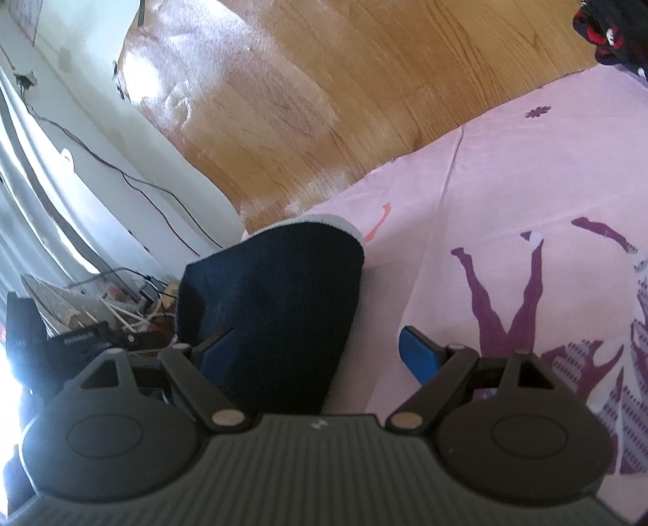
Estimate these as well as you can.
The spot at (234, 194) and the spot at (395, 128) differ in depth, and the closer of them is the spot at (395, 128).
Between the spot at (395, 128) and the spot at (352, 36), the distance is 138 mm.
Between the spot at (431, 113) and the spot at (219, 42), the distance is 326 mm.
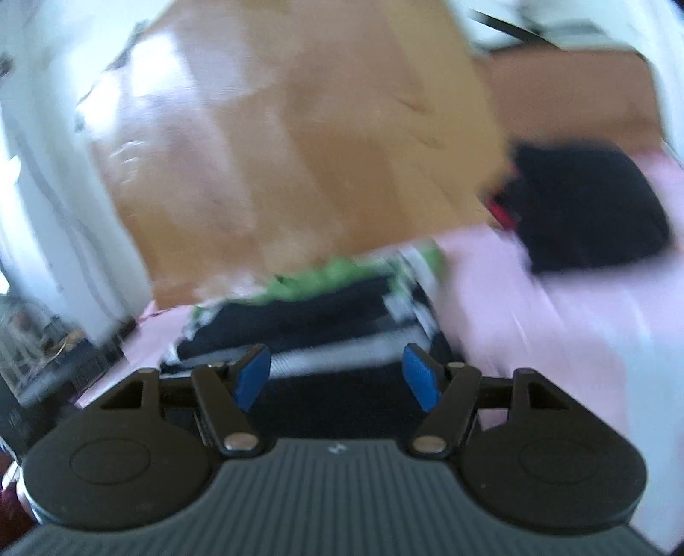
The spot at (420, 89) and the spot at (455, 259) differ in depth, and the closer of them is the spot at (420, 89).
Between the spot at (163, 76) and the spot at (442, 171), the distance is 454 mm.
Between the spot at (455, 259) and the spot at (420, 89), the distance is 215 mm.
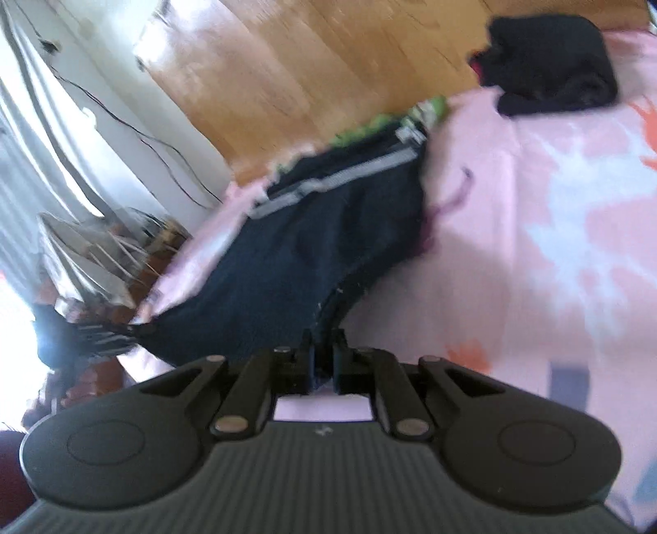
The spot at (550, 387) and the spot at (149, 92) differ in depth, and the closer of them is the spot at (550, 387).
Between the spot at (257, 58) and the spot at (122, 110), the distance is 534 mm.
Between the spot at (503, 251) and the spot at (550, 387), the distance is 108 mm.
